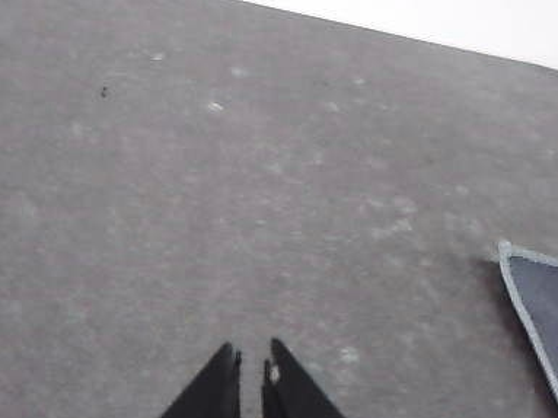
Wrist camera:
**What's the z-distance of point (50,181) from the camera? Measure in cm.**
It's roughly 35.2 cm from the lens.

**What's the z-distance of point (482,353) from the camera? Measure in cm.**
It's roughly 32.6 cm from the lens.

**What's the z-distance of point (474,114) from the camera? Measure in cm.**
It's roughly 59.6 cm from the lens.

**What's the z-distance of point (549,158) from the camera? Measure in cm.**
It's roughly 55.5 cm from the lens.

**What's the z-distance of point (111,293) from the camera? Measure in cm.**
It's roughly 29.4 cm from the lens.

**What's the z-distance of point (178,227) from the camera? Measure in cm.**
It's roughly 34.7 cm from the lens.

